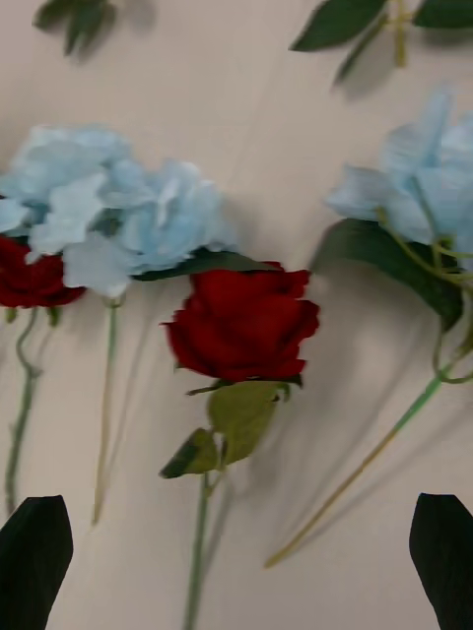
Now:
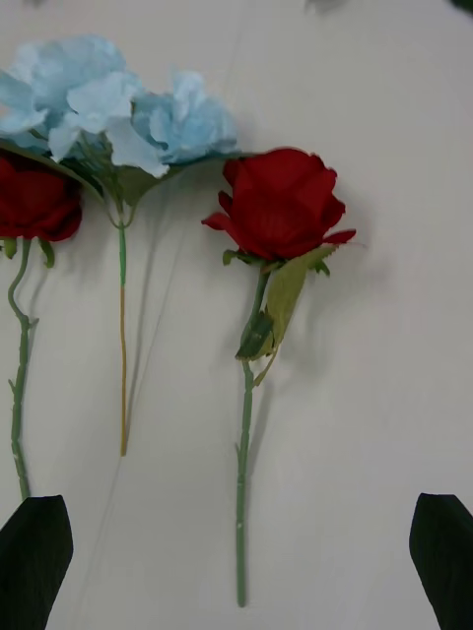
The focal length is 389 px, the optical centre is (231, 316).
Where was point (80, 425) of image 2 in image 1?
[61, 483]
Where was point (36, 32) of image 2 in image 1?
[77, 91]
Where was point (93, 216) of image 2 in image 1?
hidden
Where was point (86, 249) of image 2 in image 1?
[88, 313]
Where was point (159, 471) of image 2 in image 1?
[121, 550]
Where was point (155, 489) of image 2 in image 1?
[115, 568]
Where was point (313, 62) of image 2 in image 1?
[331, 155]
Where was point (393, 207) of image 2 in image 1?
[395, 338]
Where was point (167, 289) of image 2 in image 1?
[153, 372]
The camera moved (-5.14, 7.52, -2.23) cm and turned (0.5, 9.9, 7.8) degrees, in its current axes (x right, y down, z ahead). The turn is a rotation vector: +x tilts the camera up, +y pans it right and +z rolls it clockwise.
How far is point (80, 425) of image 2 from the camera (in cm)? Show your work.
Same point in image 1: (61, 483)
Lens distortion: small
With the camera's turn undone = (61, 483) rotated by (-0.5, -9.9, -7.8) degrees = (1, 531)
Shift in y = 531 - 425 = 106 px
Pixels from centre = 531 - 316 = 215 px
Depth = (focal length · move down - pixels from centre · move ahead) / shift = (389 · 7.52 - 215 · (-2.23)) / 106 = (2925.28 - (-479.45)) / 106 = 3404.73 / 106 = 32.1 cm
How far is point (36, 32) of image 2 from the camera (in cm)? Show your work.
Same point in image 1: (77, 91)
Lens distortion: small
With the camera's turn undone = (77, 91) rotated by (-0.5, -9.9, -7.8) degrees = (-39, 104)
Shift in x = -39 - 36 = -75 px
Pixels from centre = -39 - 231 = -270 px
Depth = (focal length · move right - pixels from centre · move ahead) / shift = (389 · (-5.14) - (-270) · (-2.23)) / (-75) = (-1999.46 - 602.1) / (-75) = -2601.56 / (-75) = 34.7 cm
